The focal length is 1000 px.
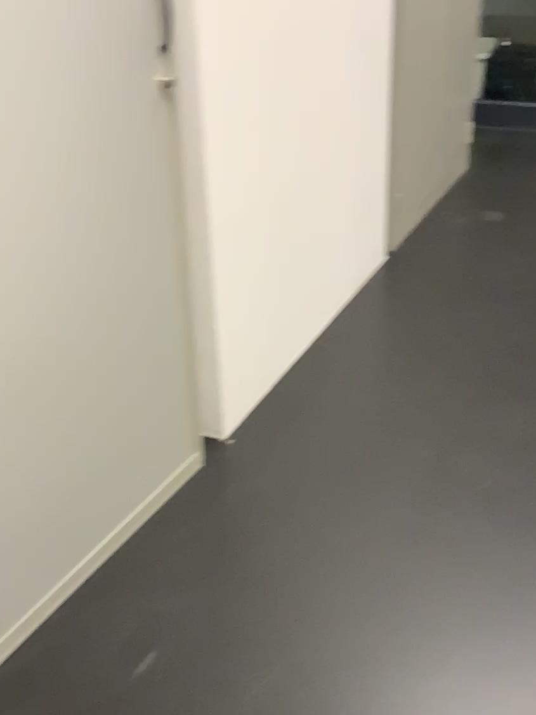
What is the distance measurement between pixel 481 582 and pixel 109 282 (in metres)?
0.99

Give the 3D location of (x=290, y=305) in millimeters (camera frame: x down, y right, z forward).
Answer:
(-155, 67, 3042)

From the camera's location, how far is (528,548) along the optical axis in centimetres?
220

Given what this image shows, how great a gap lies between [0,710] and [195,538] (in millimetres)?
602

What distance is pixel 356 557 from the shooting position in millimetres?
2189

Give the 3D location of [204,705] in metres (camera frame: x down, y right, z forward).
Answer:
(0.64, -0.12, 1.82)

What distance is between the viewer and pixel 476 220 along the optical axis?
397cm

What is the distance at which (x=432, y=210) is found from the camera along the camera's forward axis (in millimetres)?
4097

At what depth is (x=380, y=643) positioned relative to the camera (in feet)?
6.42

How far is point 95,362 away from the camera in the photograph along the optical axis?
6.78 ft

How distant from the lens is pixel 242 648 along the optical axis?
1952 mm

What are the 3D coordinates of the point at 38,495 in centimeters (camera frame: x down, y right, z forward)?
(28, -46, 198)

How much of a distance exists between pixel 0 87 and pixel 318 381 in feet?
4.80

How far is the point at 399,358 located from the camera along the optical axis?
2.99 m

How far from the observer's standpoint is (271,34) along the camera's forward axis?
2.63 metres
